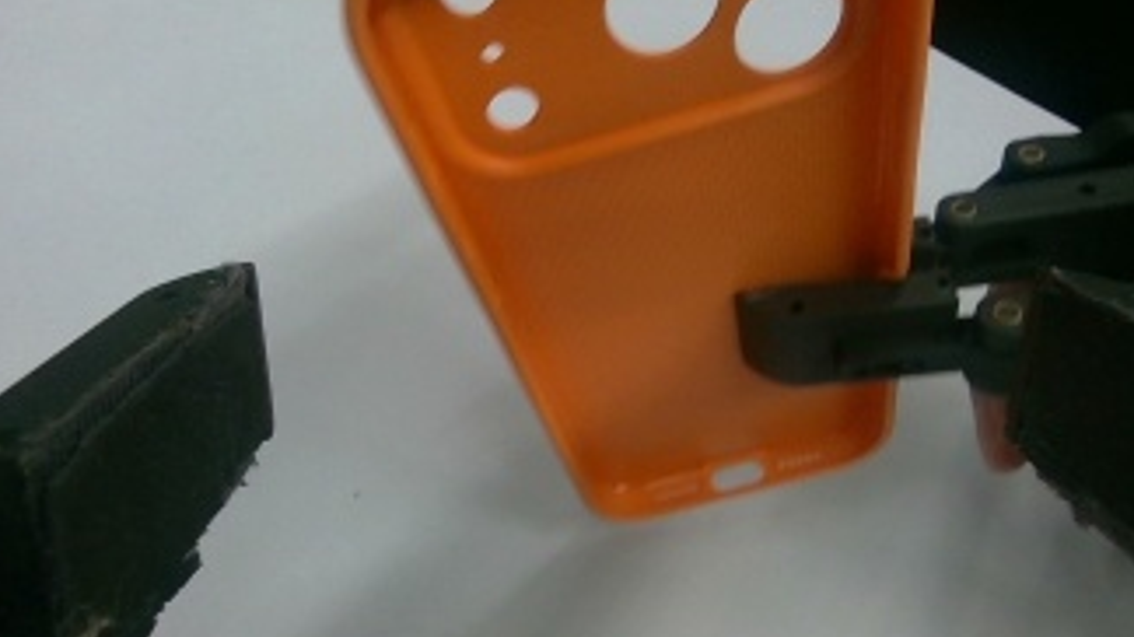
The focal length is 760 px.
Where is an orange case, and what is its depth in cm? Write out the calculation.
Position in the image: (698, 180)
Edges: (418, 169), (911, 169)
Size in pixels = 911 - 418 = 493 px
True size: about 8.1 cm
Distance from the camera = focal length * true size / size in pixels = 760 * 8.1 / 493 = 12.5 cm
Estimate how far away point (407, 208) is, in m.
0.26
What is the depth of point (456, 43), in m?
0.11
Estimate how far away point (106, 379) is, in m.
0.06
